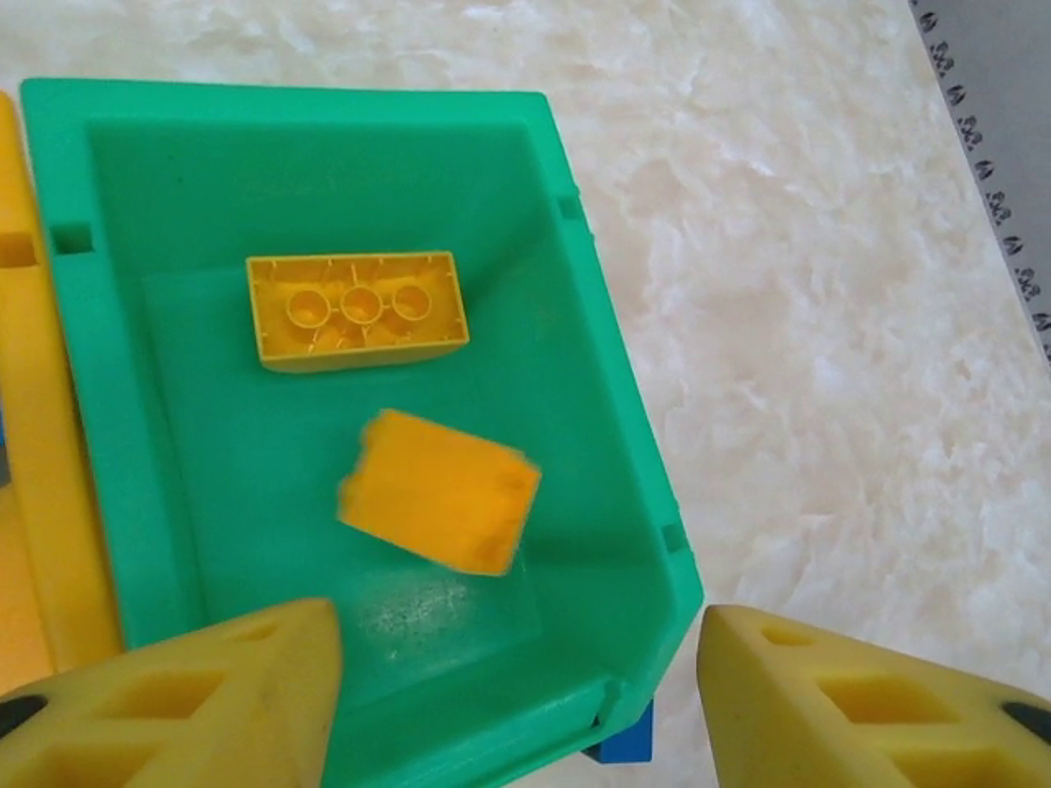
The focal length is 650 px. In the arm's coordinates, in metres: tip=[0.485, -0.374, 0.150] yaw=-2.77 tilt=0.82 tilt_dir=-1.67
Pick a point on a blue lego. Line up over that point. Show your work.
Blue lego: pixel (633, 746)
Spot straight below the gripper: (348, 597)
Offset right in the picture ≈ 0.087 m
Offset up in the picture ≈ -0.045 m
Picture right, in the arm's axes = (cos(yaw), sin(yaw)) = (cos(-2.77), sin(-2.77)) = (-0.932, -0.363)
Picture up, in the arm's axes = (-sin(yaw), cos(yaw)) = (0.363, -0.932)
Move = offset right × picture right + offset up × picture up = 0.087 × (-0.932, -0.363) + (-0.045) × (0.363, -0.932) = (-0.097, 0.010) m
Target = tip + move = (0.485, -0.374) + (-0.097, 0.010) = (0.388, -0.364) m
Length of the move = √((-0.097)² + 0.010²) = 0.098 m
Lined up before moving (within 0.02 m)? 0.098 ≥ 0.02, so no
